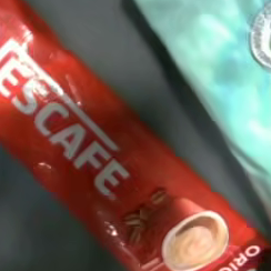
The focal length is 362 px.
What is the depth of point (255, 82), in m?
0.074
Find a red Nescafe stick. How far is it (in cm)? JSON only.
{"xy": [71, 155], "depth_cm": 9.3}
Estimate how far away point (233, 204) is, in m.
0.095
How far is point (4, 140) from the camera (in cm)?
9.5
